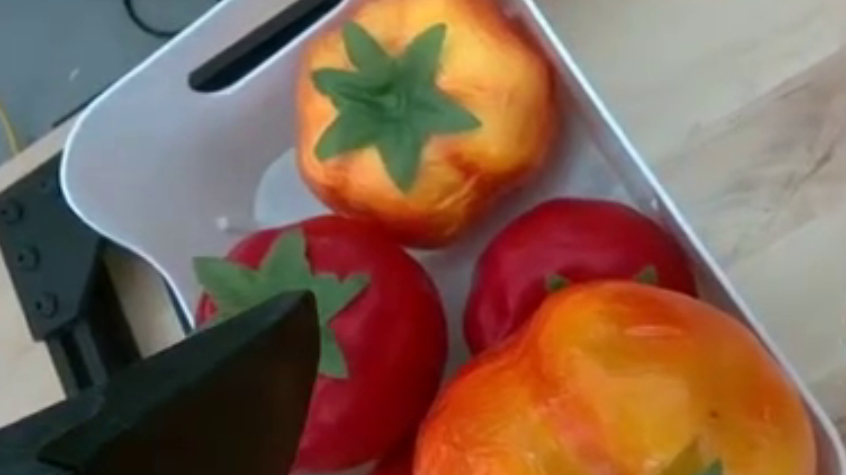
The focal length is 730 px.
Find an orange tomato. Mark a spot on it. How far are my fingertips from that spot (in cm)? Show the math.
Where the fingertips would meet: pixel (589, 328), depth ≈ 11.0 cm
Orange tomato: pixel (633, 383), depth ≈ 12.9 cm
Forward = object depth - fingertip depth = 12.9 - 11.0 = 1.9 cm
Right of the fingertips ≈ 1.0 cm
Down from the fingertips ≈ 1.3 cm
Total distance = √(forward² + right² + down²) = √(1.9² + 1.0² + 1.3²) = 2.5 cm
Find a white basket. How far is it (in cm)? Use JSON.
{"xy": [178, 167], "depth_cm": 23.2}
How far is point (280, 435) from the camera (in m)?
0.094
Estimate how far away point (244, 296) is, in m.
0.184
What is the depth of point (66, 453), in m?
0.061
